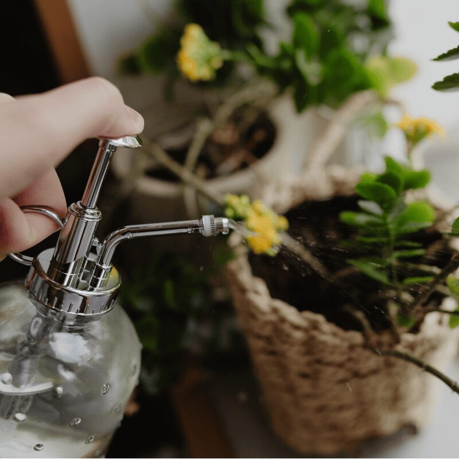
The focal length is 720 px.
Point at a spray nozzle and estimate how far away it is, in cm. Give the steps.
Location: (79, 241)
Edge pixels: (36, 299), (141, 144)
Size in pixels = sqrt((141 - 36)^2 + (299 - 144)^2) = 187 px
Real size: about 8.9 cm
Distance = focal length * real size / size in pixels = 720 * 8.9 / 187 = 34.3 cm
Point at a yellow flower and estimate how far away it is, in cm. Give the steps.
Location: (257, 222)
Edge pixels: (229, 194), (279, 245)
Size in pixels = sqrt((279 - 229)^2 + (245 - 194)^2) = 71 px
Real size: about 4.3 cm
Distance = focal length * real size / size in pixels = 720 * 4.3 / 71 = 43.6 cm
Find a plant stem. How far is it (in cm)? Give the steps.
Location: (181, 171)
Edge pixels: (143, 142), (222, 204)
Size in pixels = sqrt((222 - 143)^2 + (204 - 142)^2) = 100 px
Real size: about 8.2 cm
Distance = focal length * real size / size in pixels = 720 * 8.2 / 100 = 59.0 cm
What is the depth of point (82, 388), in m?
0.361
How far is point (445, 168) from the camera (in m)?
0.634
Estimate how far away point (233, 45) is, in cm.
63.2
